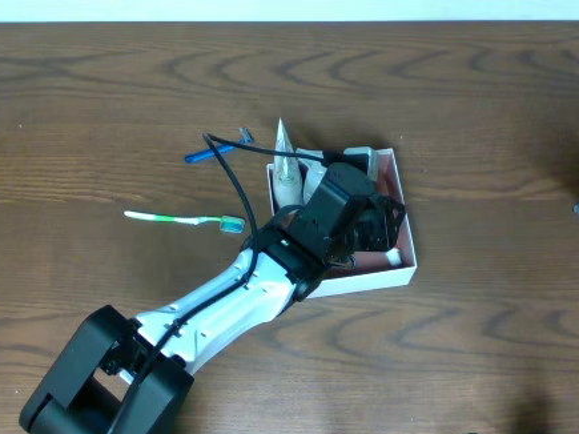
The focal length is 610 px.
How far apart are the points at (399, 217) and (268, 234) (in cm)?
24.1
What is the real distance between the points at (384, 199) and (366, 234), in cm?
5.4
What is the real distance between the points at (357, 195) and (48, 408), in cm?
34.8
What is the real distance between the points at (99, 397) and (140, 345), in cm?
5.5
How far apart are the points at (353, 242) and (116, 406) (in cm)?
34.3
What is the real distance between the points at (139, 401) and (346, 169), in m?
0.337
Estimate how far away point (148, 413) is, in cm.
43.5
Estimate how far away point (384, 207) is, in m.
0.730
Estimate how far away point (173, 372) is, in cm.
44.6
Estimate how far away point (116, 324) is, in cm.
45.7
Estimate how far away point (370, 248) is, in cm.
75.8
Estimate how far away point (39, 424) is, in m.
0.458
